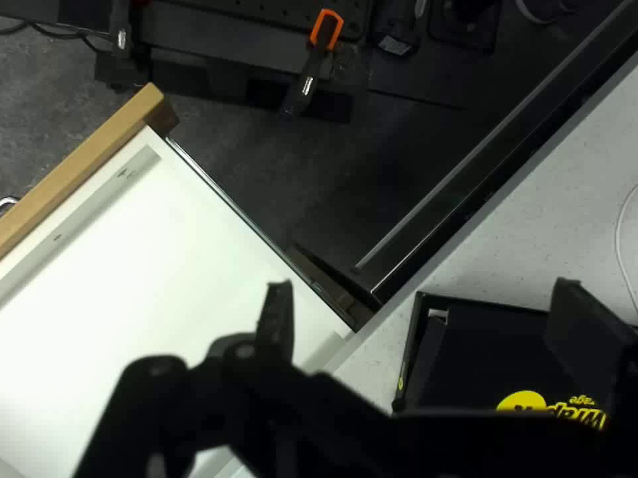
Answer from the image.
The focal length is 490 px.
Q: please estimate depth for the spot at pixel <6, 30>
(Unit: millimetres) Leave out the unit.
A: 1147
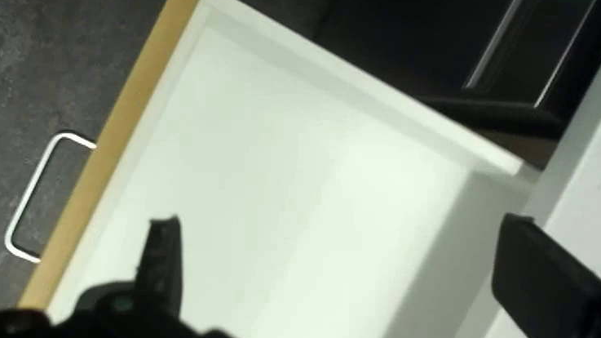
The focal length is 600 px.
Q: please estimate depth for the spot at pixel <249, 20>
(Unit: millimetres) Leave out the unit.
A: 448
